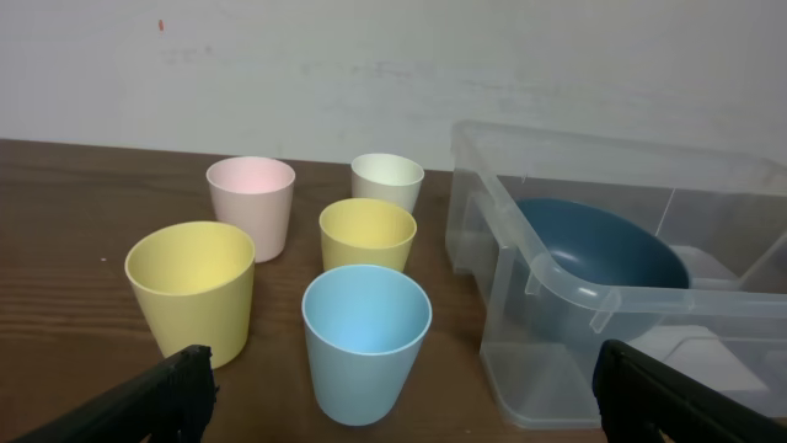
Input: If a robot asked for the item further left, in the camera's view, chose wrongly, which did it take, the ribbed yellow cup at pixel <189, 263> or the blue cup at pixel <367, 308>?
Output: the blue cup
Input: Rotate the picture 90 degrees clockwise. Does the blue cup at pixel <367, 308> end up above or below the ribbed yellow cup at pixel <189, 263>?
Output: below
